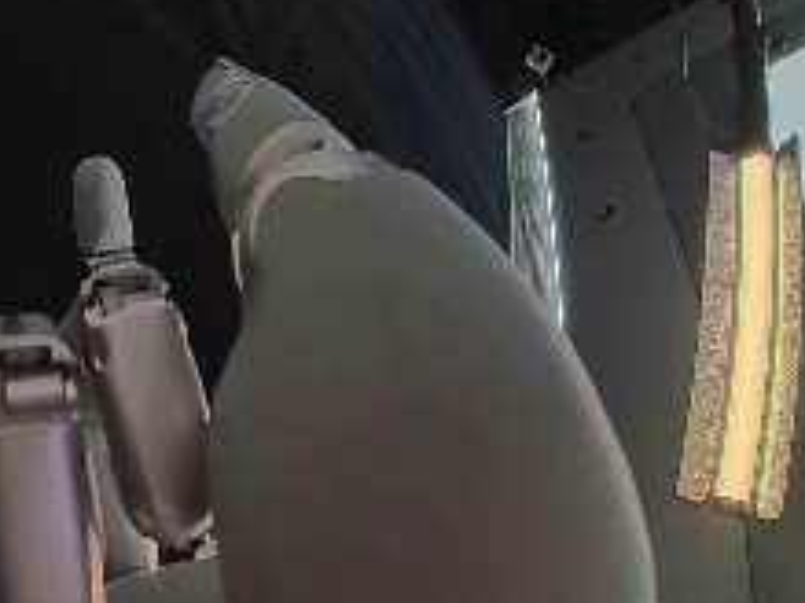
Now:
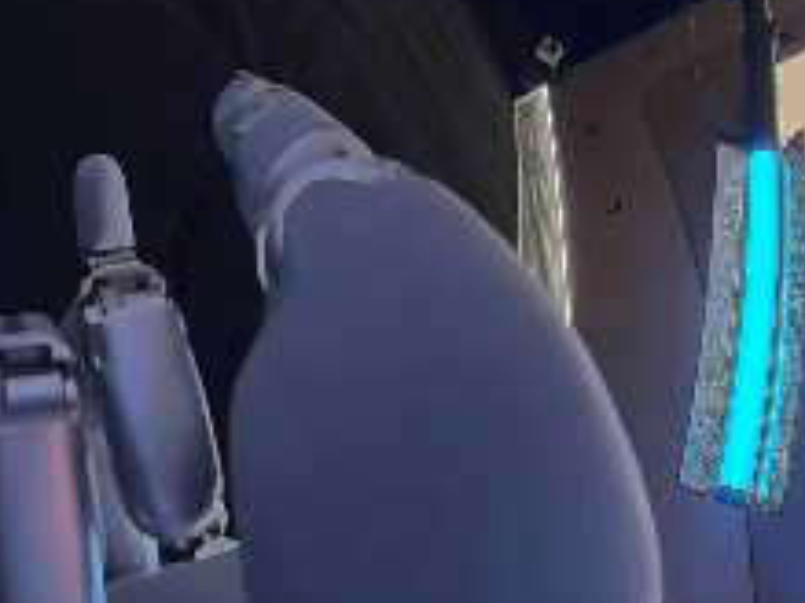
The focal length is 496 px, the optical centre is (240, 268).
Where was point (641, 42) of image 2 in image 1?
[631, 49]
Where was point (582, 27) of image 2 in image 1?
[571, 37]
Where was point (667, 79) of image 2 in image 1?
[657, 85]
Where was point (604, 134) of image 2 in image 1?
[595, 142]
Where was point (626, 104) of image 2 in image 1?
[617, 112]
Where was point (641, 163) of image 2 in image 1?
[632, 171]
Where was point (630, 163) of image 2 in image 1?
[621, 171]
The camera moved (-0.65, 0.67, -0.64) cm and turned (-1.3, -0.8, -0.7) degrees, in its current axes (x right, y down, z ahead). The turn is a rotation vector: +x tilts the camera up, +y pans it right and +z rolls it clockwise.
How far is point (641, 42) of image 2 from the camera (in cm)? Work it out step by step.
In image 1: (631, 49)
Lens distortion: too large to triangulate
Estimated depth ≈ 216.8 cm
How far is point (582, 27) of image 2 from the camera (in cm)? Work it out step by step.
In image 1: (571, 37)
Lens distortion: too large to triangulate
Estimated depth ≈ 235.5 cm
